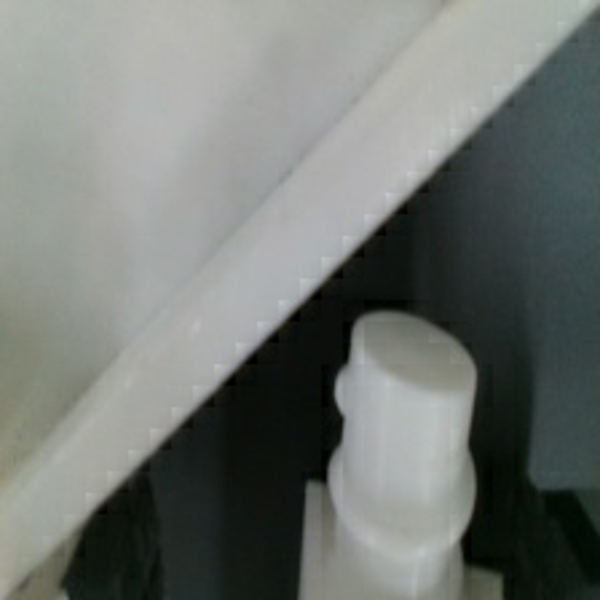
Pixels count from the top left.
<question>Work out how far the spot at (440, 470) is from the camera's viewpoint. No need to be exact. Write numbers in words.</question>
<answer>seven centimetres</answer>
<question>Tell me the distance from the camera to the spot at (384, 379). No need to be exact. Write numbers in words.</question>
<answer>seven centimetres</answer>
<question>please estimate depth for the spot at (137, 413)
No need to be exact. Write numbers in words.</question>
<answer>six centimetres</answer>
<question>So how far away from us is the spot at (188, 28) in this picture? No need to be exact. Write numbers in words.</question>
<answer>eight centimetres</answer>
